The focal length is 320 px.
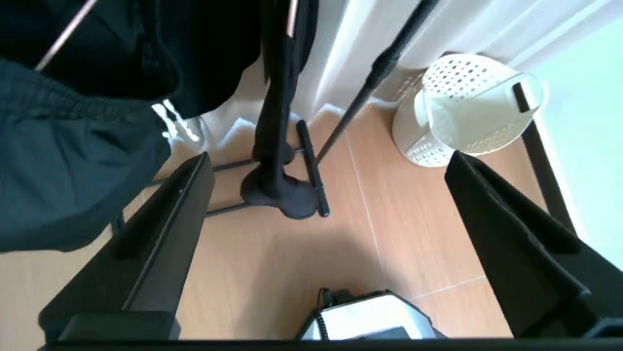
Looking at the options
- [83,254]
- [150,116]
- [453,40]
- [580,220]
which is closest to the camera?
[150,116]

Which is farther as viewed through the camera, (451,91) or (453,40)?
(451,91)

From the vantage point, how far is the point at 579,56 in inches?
46.48

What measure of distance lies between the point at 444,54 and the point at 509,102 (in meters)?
0.319

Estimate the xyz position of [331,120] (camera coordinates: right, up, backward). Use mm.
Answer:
(93, 231, -1345)

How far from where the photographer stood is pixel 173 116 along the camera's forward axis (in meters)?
0.403

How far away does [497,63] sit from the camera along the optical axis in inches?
44.60

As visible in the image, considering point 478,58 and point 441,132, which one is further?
point 441,132

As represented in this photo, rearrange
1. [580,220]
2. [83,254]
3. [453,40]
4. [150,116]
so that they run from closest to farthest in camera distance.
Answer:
[150,116]
[453,40]
[83,254]
[580,220]

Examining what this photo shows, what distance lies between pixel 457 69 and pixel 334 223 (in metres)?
0.750

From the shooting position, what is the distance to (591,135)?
1193 millimetres

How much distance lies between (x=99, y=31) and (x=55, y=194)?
16.7cm

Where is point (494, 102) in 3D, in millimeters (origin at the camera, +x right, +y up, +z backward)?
(719, 282, -1234)

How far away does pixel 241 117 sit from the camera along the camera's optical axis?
1231 millimetres

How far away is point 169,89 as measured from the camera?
0.347 metres

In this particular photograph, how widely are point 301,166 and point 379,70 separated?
786mm

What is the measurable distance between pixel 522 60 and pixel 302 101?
2.890 ft

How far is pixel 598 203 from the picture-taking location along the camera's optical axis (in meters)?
1.216

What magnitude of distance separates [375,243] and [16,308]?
1250mm

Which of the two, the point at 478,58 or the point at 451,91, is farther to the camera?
the point at 451,91

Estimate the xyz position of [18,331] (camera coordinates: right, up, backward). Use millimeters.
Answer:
(-936, -504, -1021)

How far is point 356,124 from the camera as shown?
1.359 metres

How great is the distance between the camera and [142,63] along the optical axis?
361 millimetres
